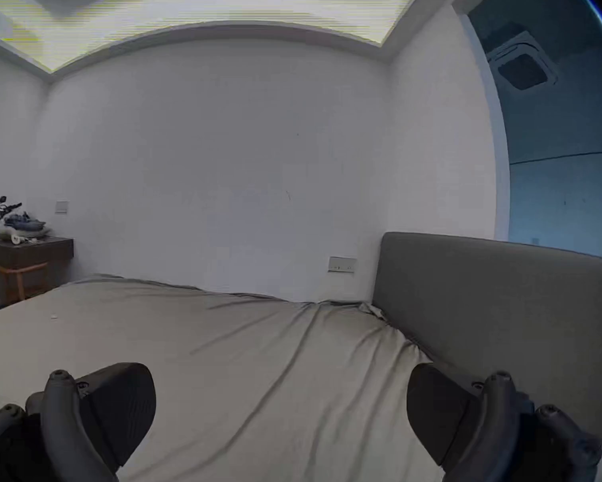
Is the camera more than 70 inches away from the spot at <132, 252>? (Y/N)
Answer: N
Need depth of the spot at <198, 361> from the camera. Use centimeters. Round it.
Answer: 59
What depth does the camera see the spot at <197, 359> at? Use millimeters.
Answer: 601
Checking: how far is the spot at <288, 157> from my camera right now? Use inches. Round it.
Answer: 53
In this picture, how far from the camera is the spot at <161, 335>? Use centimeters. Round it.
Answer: 69
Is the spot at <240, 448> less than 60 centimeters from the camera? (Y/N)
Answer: Y
